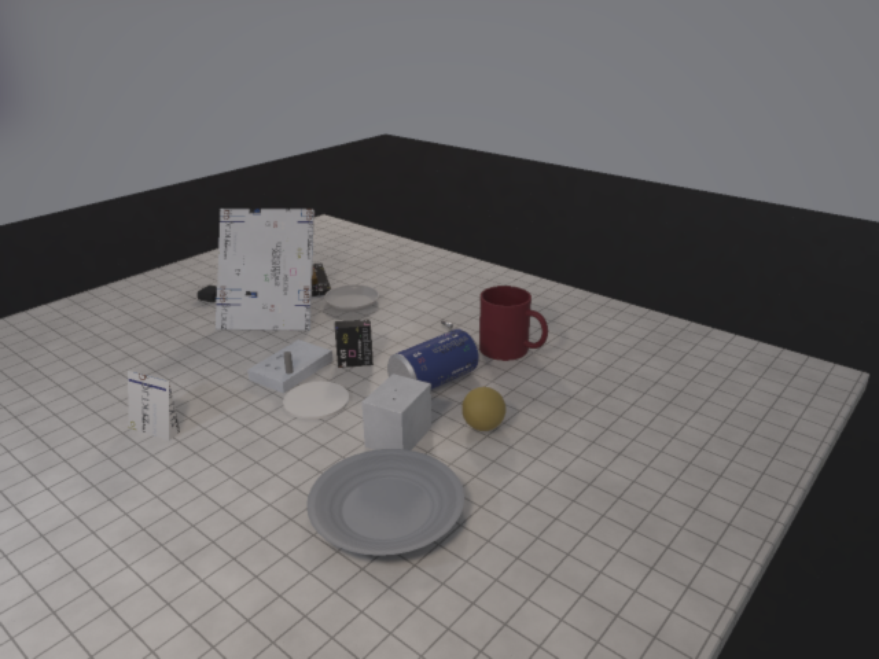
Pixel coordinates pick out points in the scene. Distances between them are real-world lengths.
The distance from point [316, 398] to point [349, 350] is 102 mm.
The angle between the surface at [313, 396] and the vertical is 90 degrees.
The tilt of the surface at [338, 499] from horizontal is 23 degrees.
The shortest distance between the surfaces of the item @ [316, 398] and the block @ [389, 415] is 72 mm.
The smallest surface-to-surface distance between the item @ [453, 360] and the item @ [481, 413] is 65 mm.
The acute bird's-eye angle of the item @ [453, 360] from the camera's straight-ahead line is 50 degrees.
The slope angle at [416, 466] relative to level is 23 degrees.
